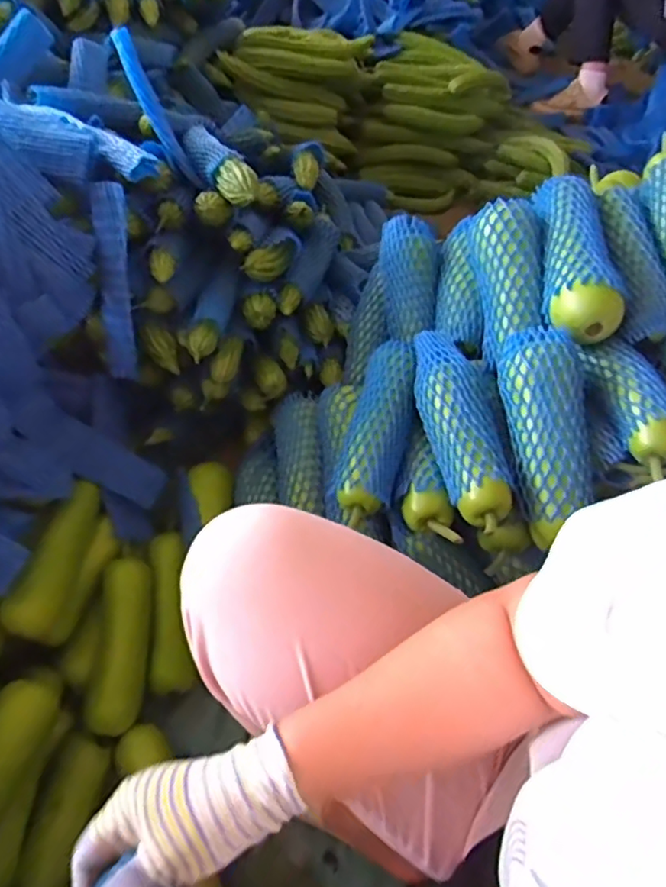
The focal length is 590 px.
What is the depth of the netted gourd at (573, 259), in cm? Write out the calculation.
Edge pixels: (571, 175), (588, 344)
Actual span ≈ 21.2 cm
Apparent span = √((588 - 571)² + (344 - 175)²) = 170 px
Distance = focal length · actual span / apparent span = 590 · 21.2 / 170 = 73.6 cm
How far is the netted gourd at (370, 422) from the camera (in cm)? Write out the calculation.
Edge pixels: (408, 342), (350, 524)
Actual span ≈ 23.2 cm
Apparent span = √((408 - 350)² + (524 - 342)²) = 191 px
Distance = focal length · actual span / apparent span = 590 · 23.2 / 191 = 71.7 cm
